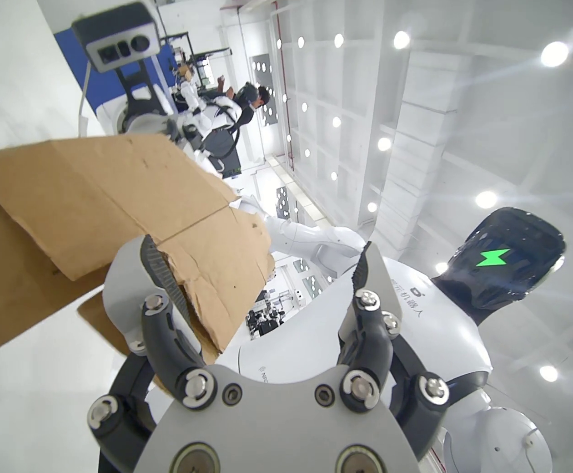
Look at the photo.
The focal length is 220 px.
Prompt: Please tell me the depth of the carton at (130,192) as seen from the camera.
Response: 12.1 cm

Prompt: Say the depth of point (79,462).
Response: 17.8 cm

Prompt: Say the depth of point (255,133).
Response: 663.8 cm

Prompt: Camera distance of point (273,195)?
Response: 713.3 cm

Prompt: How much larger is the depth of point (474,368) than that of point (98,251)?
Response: 22.3 cm

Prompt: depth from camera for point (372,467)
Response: 4.5 cm

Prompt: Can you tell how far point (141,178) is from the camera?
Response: 13.2 cm

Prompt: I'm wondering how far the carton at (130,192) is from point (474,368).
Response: 49.1 cm

